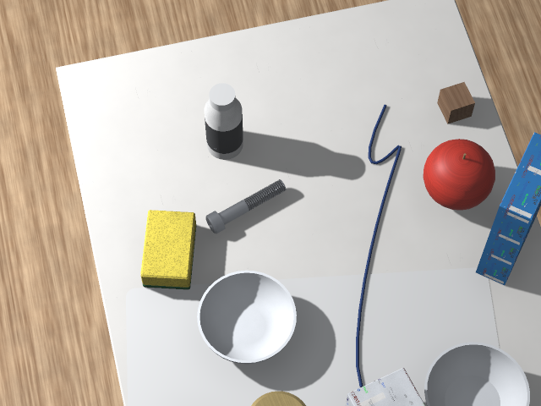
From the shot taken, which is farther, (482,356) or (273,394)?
(482,356)

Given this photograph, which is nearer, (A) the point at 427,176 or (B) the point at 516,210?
(B) the point at 516,210

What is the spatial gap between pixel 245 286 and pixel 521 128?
1184 mm

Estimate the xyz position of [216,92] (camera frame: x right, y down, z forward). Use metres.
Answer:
(-0.062, -0.126, 1.476)

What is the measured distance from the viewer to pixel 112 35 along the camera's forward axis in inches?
102.59

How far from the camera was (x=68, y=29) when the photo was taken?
2.61 metres

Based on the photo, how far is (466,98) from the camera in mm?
1570

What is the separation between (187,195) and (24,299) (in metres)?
0.89

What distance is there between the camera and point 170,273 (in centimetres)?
146.2

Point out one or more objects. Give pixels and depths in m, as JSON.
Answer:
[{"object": "box", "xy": [514, 216], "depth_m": 1.350}, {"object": "cube", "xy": [456, 102], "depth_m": 1.567}]

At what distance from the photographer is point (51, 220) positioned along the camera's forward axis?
2418 millimetres

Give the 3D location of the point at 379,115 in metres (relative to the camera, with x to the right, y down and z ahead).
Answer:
(0.135, -0.108, 1.592)

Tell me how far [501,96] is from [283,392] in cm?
137.4

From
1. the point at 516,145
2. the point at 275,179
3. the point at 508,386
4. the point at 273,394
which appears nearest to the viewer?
the point at 273,394

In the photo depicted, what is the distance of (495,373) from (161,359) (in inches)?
14.74

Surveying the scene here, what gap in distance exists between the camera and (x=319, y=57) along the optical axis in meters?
1.63

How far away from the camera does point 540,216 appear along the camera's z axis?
7.955 ft

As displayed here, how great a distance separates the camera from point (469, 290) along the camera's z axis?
4.888 ft
